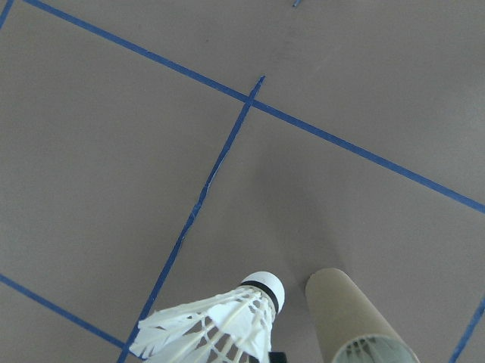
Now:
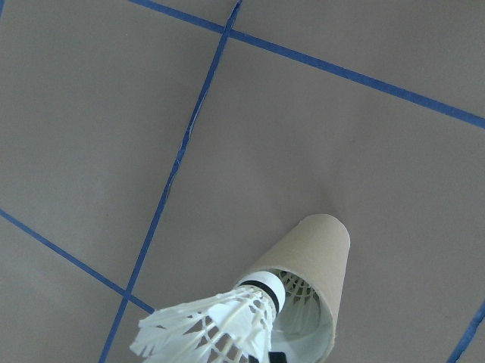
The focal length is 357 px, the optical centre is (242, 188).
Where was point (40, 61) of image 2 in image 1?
[30, 71]
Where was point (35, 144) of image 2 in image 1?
[21, 150]
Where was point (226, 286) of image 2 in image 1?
[207, 290]
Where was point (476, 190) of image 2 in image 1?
[417, 215]
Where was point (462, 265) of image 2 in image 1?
[405, 274]
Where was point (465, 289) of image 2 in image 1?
[407, 293]
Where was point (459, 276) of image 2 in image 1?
[403, 283]
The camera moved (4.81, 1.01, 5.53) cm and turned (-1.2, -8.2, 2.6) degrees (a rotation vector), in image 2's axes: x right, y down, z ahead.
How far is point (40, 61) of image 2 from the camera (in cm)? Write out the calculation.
Same point in image 1: (30, 71)
Lens distortion: small
With the camera's turn undone = (30, 71) rotated by (1.2, 8.2, -2.6) degrees = (88, 79)
Disparity in x = 88 - 40 = 48 px
Pixels from centre = 88 - 242 = -154 px
Depth = (focal length * move right - pixels from centre * move ahead) / disparity = (357 * 4.81 - (-154) * 5.53) / 48 = (1717.17 - (-851.62)) / 48 = 2568.79 / 48 = 53.5 cm
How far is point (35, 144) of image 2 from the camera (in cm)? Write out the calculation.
Same point in image 1: (21, 150)
Lens distortion: small
With the camera's turn undone = (21, 150) rotated by (1.2, 8.2, -2.6) degrees = (84, 154)
Disparity in x = 84 - 35 = 49 px
Pixels from centre = 84 - 242 = -158 px
Depth = (focal length * move right - pixels from centre * move ahead) / disparity = (357 * 4.81 - (-158) * 5.53) / 49 = (1717.17 - (-873.74)) / 49 = 2590.91 / 49 = 52.9 cm
